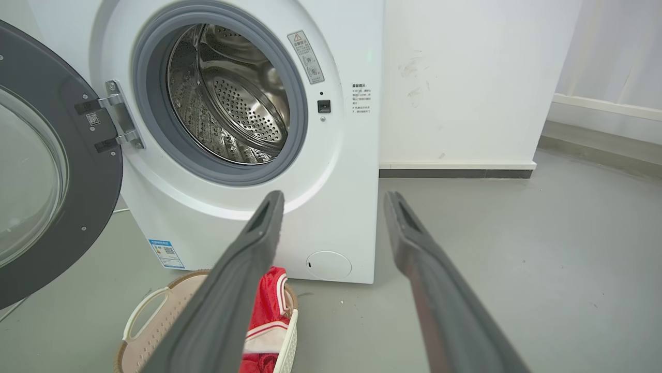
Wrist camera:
The spot at pixel column 527, row 189 lies at roughly 1015 mm from the camera.
Between the spot at pixel column 485, row 254 and the spot at pixel column 178, row 151, the greater distance from the camera belongs to the spot at pixel column 485, row 254.
Going straight from the spot at pixel column 423, row 72 to the spot at pixel column 309, row 78 covers 653 mm.
As for the spot at pixel column 309, row 78 and the spot at pixel column 423, row 72, the farther away is the spot at pixel column 423, row 72.
